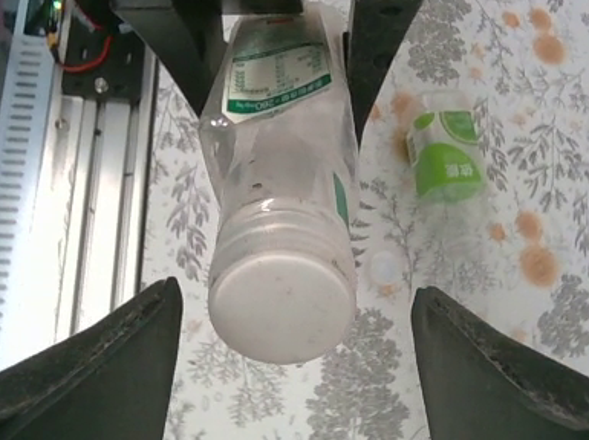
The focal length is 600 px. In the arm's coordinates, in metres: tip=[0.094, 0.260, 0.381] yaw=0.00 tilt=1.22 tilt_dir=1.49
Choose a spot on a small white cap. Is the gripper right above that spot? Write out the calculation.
Small white cap: at (380, 266)
Where the gripper would land: (291, 302)
Error right in the image ≈ 0.155 m
Error up in the image ≈ 0.119 m
Image right, in the arm's axes = (cos(yaw), sin(yaw)) = (cos(0.00), sin(0.00)) = (1.000, 0.000)
Image up, in the arm's axes = (-sin(yaw), cos(yaw)) = (0.000, 1.000)
Move = error right · image right + error up · image up = 0.155 · (1.000, 0.000) + 0.119 · (0.000, 1.000) = (0.155, 0.119) m
New position = tip + move = (0.094, 0.260) + (0.155, 0.119) = (0.249, 0.379) m
Length of the move = √(0.155² + 0.119²) = 0.195 m
Lined up (within 0.02 m)? 0.195 ≥ 0.02, so no
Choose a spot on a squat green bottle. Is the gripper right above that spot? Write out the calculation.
Squat green bottle: at (445, 152)
Where the gripper would land: (291, 302)
Error right in the image ≈ 0.201 m
Error up in the image ≈ 0.214 m
Image right, in the arm's axes = (cos(yaw), sin(yaw)) = (cos(0.00), sin(0.00)) = (1.000, 0.000)
Image up, in the arm's axes = (-sin(yaw), cos(yaw)) = (0.000, 1.000)
Move = error right · image right + error up · image up = 0.201 · (1.000, 0.000) + 0.214 · (0.000, 1.000) = (0.201, 0.214) m
New position = tip + move = (0.094, 0.260) + (0.201, 0.214) = (0.295, 0.474) m
Length of the move = √(0.201² + 0.214²) = 0.294 m
Lined up (within 0.02 m)? 0.294 ≥ 0.02, so no
